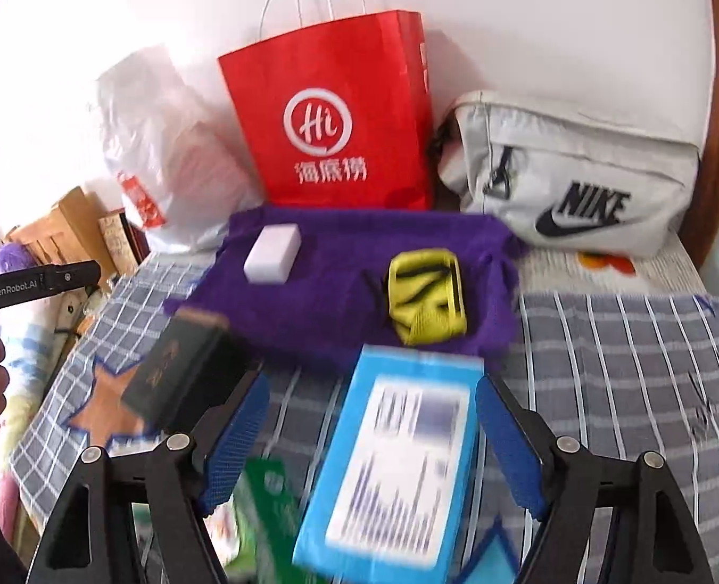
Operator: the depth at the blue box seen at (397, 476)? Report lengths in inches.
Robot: Around 6.6 inches.
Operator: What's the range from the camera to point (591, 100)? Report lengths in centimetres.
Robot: The depth is 31.5 centimetres.
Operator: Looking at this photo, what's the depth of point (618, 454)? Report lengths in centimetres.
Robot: About 17.3 centimetres from the camera.
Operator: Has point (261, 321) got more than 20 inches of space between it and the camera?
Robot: No.
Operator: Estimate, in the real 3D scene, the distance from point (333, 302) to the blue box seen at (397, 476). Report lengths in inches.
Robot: Looks like 8.3 inches.
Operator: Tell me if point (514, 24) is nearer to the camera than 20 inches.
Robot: Yes.
